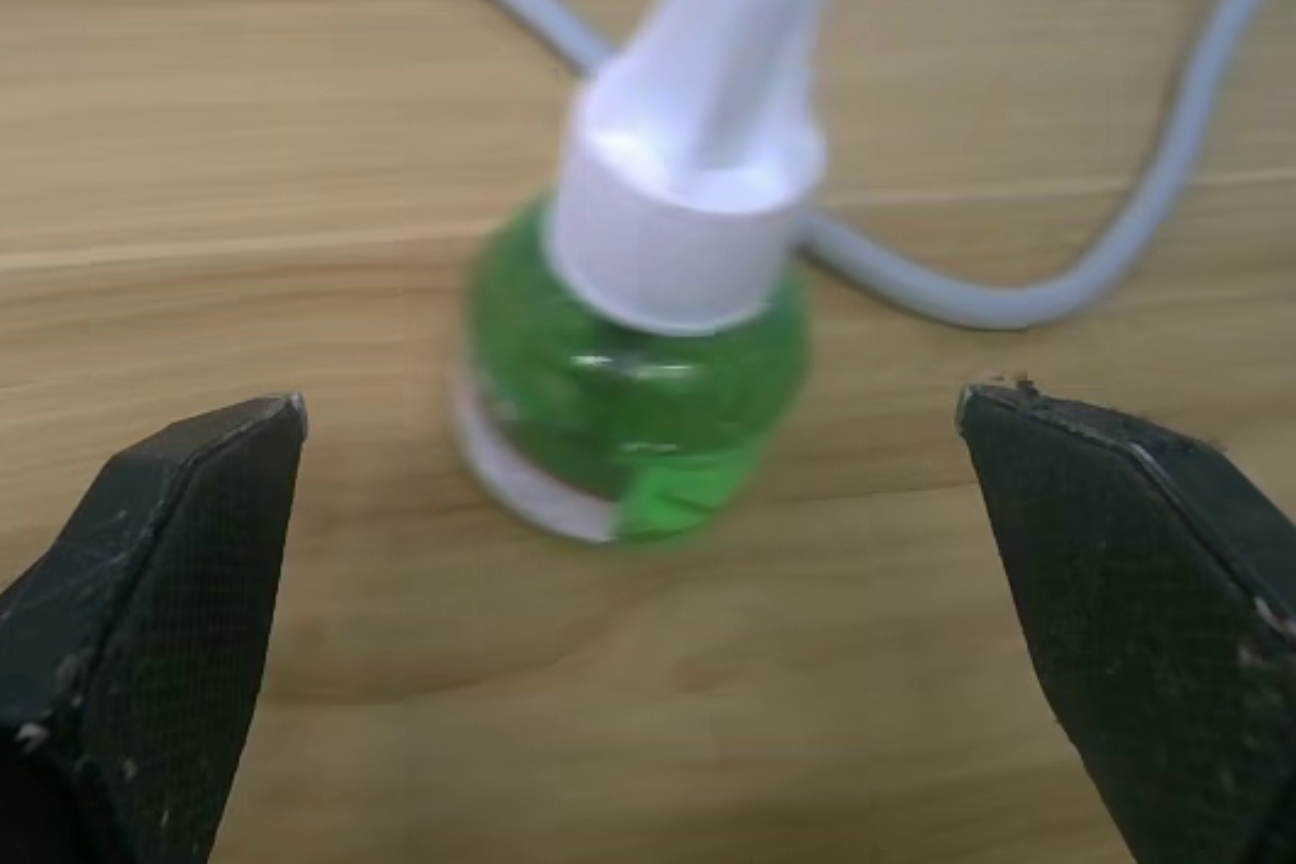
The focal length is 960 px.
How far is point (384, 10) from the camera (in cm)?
20.9
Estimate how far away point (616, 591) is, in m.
0.13
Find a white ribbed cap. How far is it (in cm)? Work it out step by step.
Position in the image: (691, 172)
Endpoints: (601, 71), (823, 158)
Size in pixels = sqrt((823 - 601)^2 + (158 - 71)^2) = 238 px
Physical size: about 2.4 cm
Depth = focal length * physical size / size in pixels = 960 * 2.4 / 238 = 9.7 cm
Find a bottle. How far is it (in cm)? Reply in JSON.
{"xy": [638, 306], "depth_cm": 10.3}
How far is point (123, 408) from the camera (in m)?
0.14
